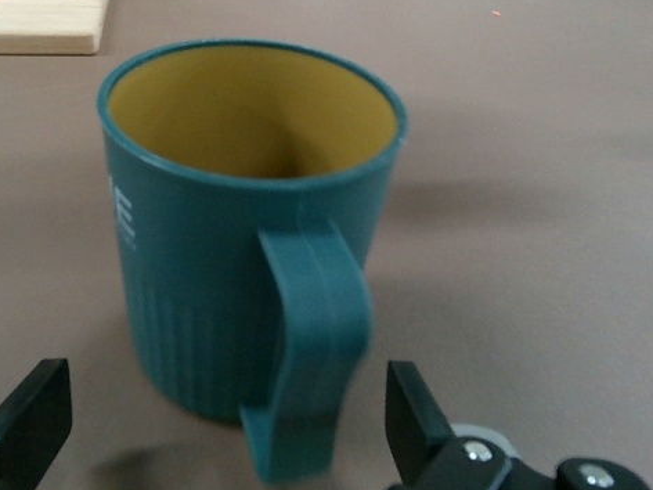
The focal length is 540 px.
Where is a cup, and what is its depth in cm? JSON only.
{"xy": [231, 211], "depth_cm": 11.9}
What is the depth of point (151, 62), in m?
0.165
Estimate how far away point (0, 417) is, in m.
0.117
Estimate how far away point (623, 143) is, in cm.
35.1
